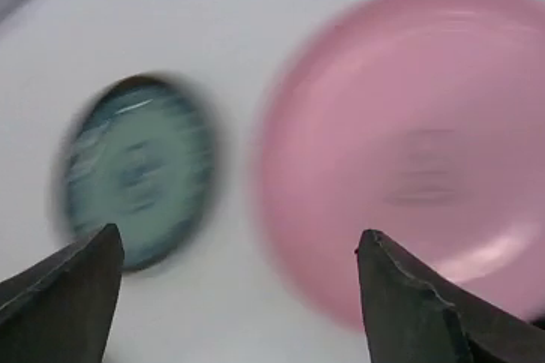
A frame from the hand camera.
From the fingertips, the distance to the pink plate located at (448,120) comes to 206 mm.
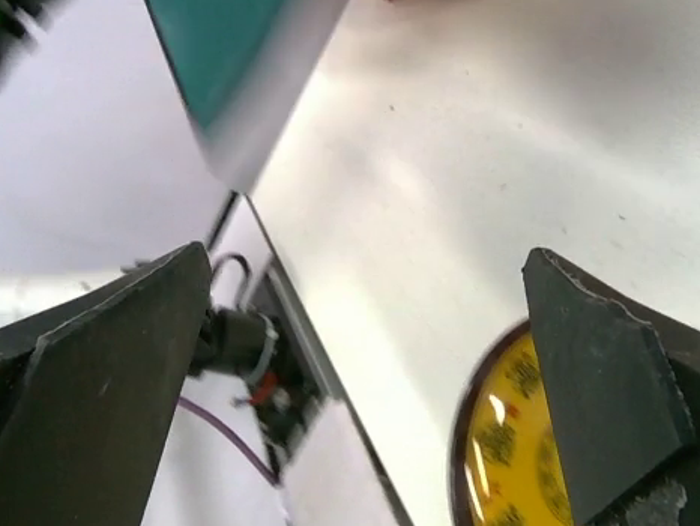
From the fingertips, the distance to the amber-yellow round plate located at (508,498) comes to 219 mm.
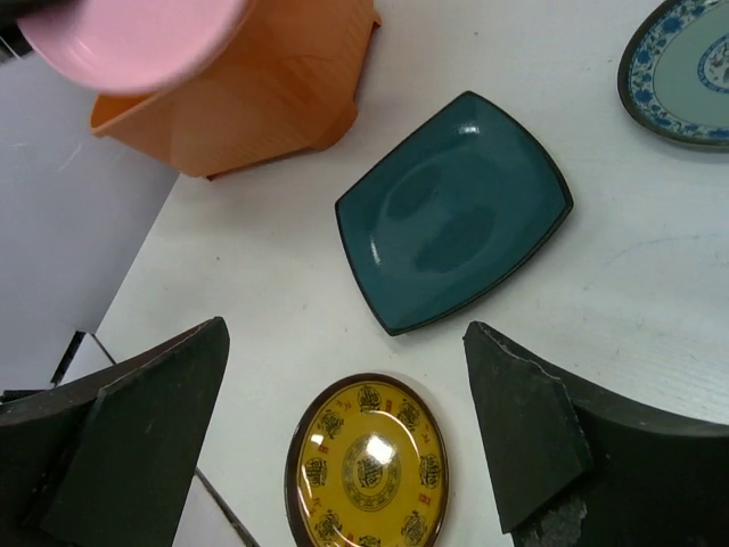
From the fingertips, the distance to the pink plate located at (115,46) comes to 304 mm.
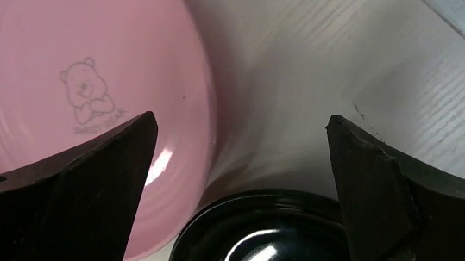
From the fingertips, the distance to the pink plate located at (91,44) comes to 115 mm.
